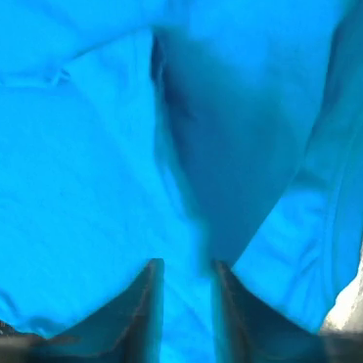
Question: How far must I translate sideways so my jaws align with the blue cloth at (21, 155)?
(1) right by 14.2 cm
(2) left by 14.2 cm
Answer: (2)

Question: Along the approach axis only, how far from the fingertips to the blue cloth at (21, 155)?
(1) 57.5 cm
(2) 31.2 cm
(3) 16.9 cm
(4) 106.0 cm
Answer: (3)

